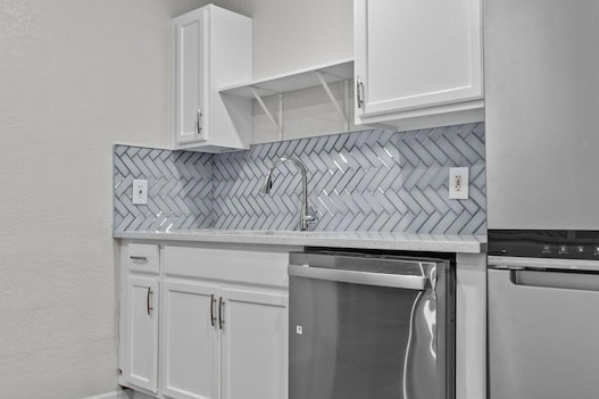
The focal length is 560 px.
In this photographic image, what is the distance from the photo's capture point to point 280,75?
2.82 m

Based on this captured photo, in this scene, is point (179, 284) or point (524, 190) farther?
point (179, 284)

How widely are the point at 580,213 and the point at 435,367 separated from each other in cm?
63

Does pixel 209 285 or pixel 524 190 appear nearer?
pixel 524 190

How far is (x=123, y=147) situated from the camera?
3094mm

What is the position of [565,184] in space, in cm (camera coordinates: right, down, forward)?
(70, -4, 146)

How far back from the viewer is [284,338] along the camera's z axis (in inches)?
85.6

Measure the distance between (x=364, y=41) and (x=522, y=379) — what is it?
4.71ft

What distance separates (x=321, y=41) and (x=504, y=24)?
1.50m

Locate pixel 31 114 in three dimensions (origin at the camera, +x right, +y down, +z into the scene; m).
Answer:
(-1.31, -0.42, 2.74)

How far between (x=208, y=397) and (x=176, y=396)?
24cm

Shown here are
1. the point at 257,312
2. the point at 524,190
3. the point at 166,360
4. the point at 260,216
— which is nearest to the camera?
the point at 524,190

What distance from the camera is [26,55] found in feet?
8.97

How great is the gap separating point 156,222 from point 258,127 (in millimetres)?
823

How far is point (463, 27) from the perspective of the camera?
2.01 meters

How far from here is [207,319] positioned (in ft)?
8.18

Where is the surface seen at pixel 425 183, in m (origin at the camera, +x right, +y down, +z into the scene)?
(0.58, -0.07, 2.55)

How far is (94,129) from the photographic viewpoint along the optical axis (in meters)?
2.98

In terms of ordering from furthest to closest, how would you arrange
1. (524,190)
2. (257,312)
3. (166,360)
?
(166,360), (257,312), (524,190)

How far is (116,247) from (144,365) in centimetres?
67

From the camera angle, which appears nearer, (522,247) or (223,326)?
(522,247)

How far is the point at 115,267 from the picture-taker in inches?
120

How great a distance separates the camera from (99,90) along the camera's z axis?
3.00 meters
